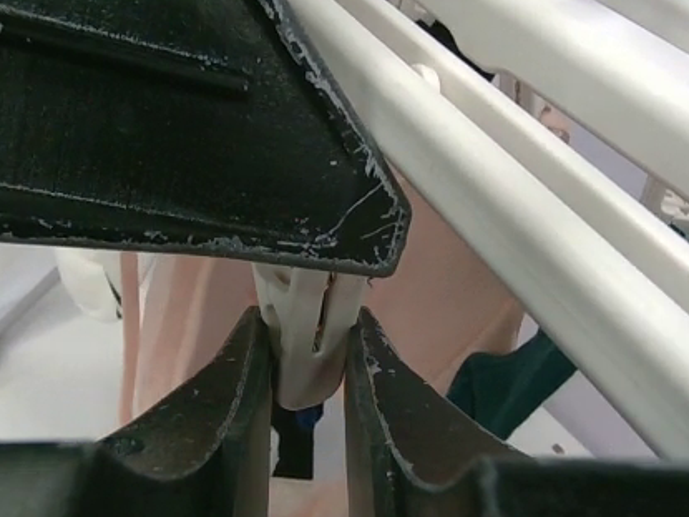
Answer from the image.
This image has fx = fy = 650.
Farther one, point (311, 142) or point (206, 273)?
point (206, 273)
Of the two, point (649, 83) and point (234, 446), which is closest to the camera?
point (234, 446)
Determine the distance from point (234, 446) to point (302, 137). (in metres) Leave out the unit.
0.041
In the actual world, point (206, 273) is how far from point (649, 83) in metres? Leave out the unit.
0.116
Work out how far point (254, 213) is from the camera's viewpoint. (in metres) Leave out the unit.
0.091
